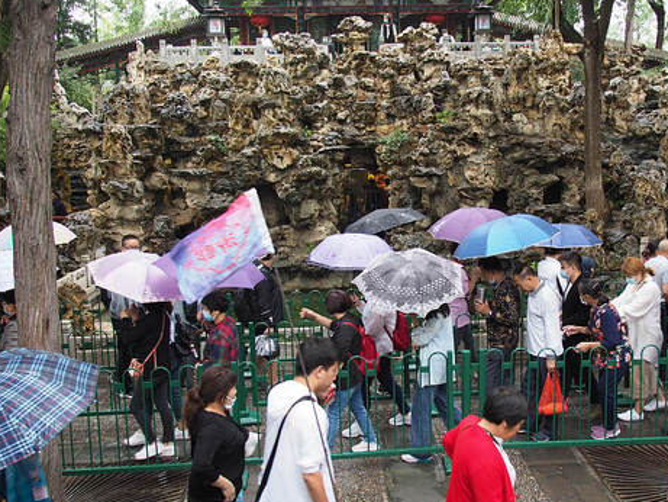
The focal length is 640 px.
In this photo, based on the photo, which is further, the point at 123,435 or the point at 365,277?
the point at 123,435

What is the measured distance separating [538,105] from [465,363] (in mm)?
9795

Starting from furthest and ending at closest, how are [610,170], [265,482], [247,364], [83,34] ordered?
[83,34]
[610,170]
[247,364]
[265,482]

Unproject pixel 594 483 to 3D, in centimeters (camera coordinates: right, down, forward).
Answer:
(226, 201, 542)

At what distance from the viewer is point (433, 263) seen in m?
5.50

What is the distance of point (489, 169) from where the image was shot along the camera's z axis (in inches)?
535

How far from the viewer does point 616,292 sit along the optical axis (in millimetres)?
9906

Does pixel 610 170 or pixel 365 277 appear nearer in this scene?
pixel 365 277

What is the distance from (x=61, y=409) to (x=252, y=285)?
133 inches

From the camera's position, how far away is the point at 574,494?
17.4 ft

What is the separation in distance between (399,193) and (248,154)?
354 cm

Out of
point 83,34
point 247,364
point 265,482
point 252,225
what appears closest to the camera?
point 265,482

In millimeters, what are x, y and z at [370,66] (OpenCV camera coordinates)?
(915, -4629, 15755)

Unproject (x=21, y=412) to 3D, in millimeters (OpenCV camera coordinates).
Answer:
(-1626, 840, 3501)

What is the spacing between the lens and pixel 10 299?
6956mm

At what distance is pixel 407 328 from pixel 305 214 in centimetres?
854

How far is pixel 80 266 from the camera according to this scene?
1320 cm

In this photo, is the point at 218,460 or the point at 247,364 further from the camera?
the point at 247,364

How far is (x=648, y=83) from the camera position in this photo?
15.8 metres

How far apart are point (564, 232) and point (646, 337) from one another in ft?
6.57

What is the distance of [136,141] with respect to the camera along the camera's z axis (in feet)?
48.4

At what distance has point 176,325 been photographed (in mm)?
6431

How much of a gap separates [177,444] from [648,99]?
17110 mm
